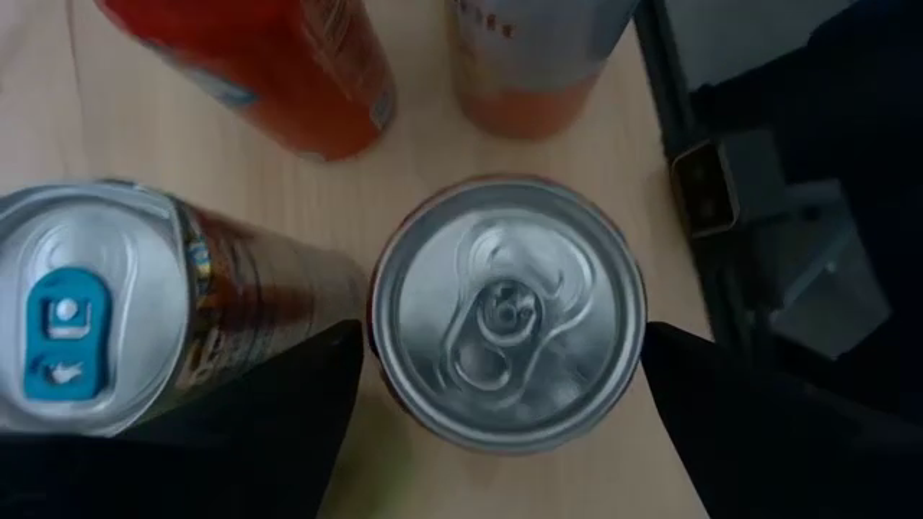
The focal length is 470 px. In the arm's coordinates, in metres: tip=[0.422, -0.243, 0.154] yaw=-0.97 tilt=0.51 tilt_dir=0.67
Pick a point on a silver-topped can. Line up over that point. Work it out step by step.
Silver-topped can: pixel (508, 312)
Going straight down, the gripper lands at: (508, 345)
Gap right in the image ≈ -0.001 m
Gap up in the image ≈ 0.007 m
Image right, in the arm's axes = (cos(yaw), sin(yaw)) = (cos(-0.97), sin(-0.97)) = (0.565, -0.825)
Image up, in the arm's axes = (-sin(yaw), cos(yaw)) = (0.825, 0.565)
Move = gap right · image right + gap up · image up = -0.001 · (0.565, -0.825) + 0.007 · (0.825, 0.565) = (0.005, 0.005) m
Target = tip + move = (0.422, -0.243) + (0.005, 0.005) = (0.427, -0.238) m
Length of the move = √(0.005² + 0.005²) = 0.007 m
Already lined up (within 0.02 m)? 0.007 < 0.02, so yes
